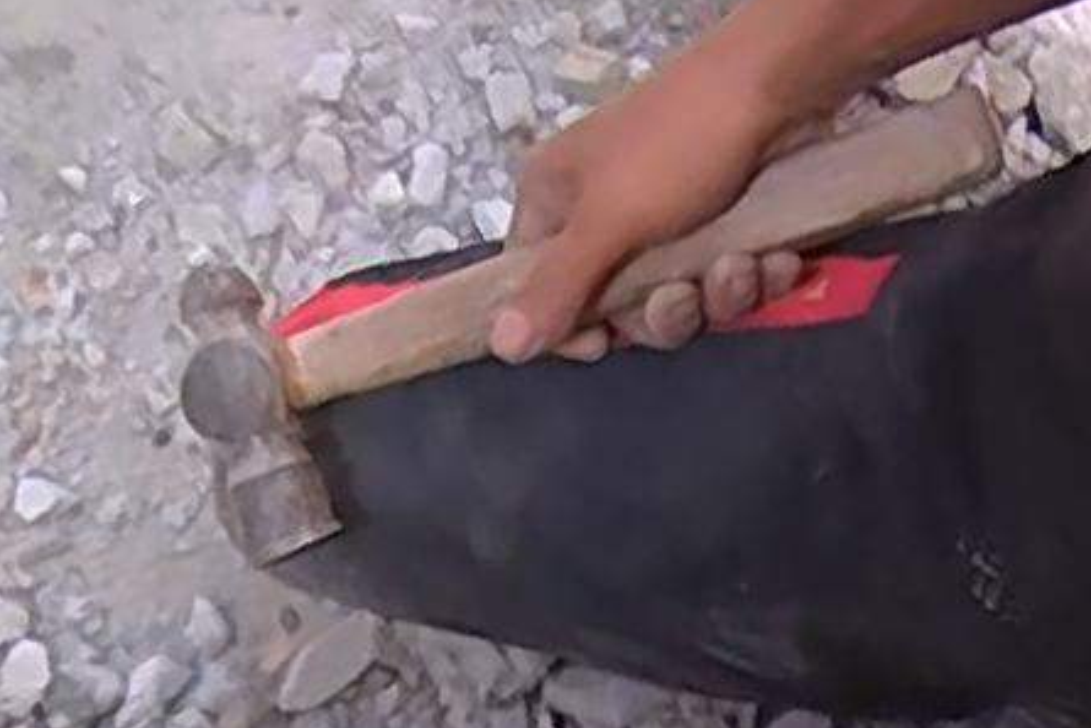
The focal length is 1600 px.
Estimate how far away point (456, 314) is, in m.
0.531
